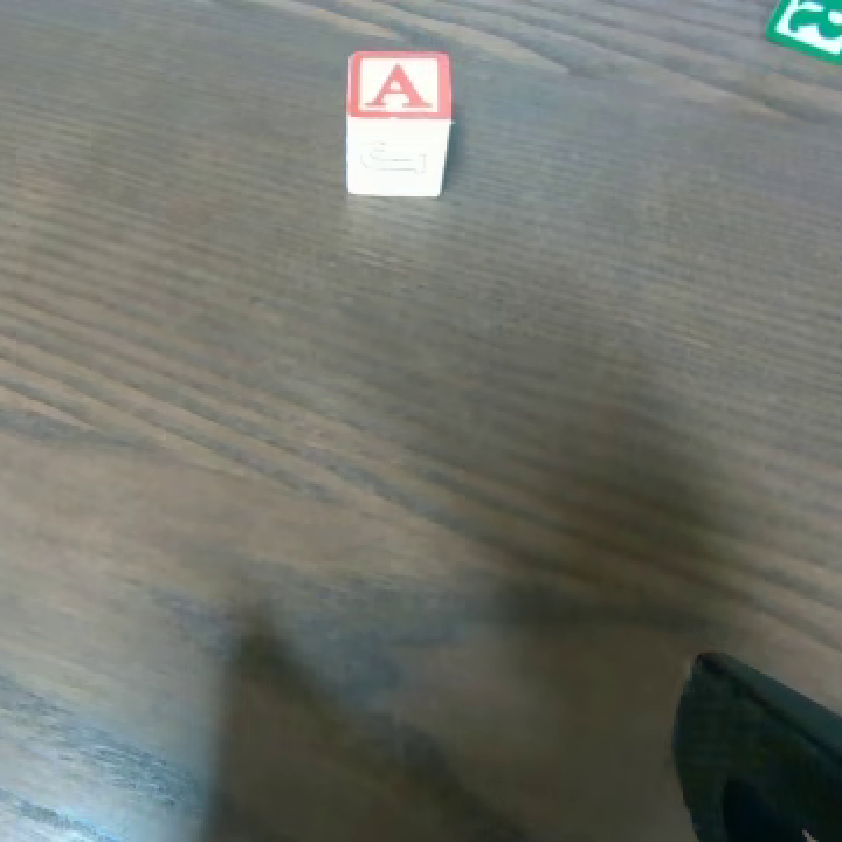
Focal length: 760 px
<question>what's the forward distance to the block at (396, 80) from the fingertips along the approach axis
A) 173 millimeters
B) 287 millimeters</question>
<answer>A) 173 millimeters</answer>
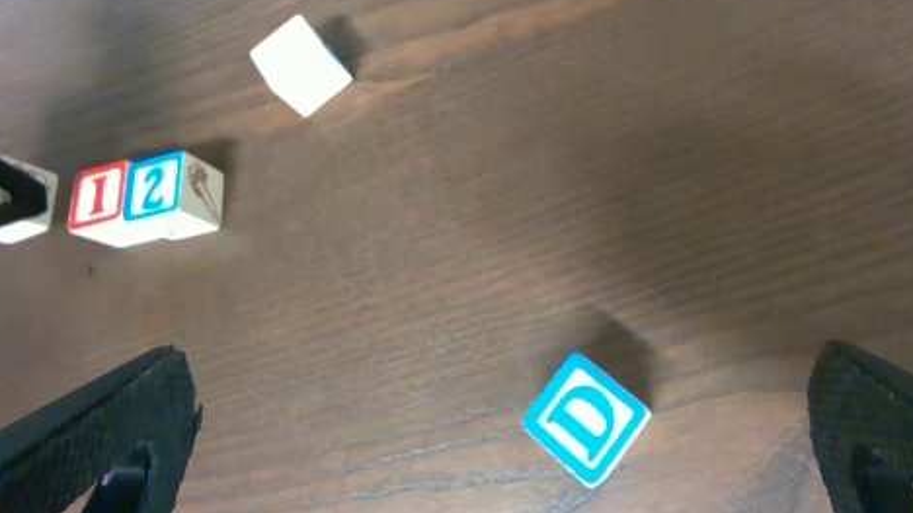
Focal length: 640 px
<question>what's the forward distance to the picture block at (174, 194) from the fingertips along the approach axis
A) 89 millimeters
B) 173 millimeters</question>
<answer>B) 173 millimeters</answer>
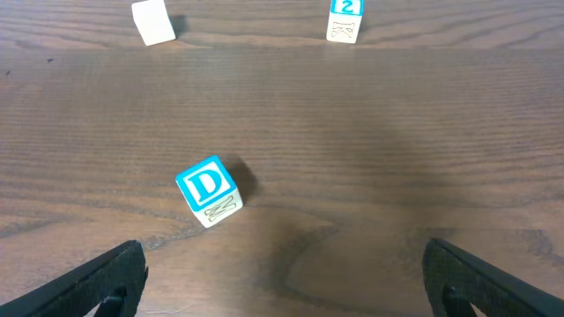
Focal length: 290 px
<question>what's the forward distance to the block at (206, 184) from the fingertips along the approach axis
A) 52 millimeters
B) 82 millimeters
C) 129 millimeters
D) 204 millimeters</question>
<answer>B) 82 millimeters</answer>
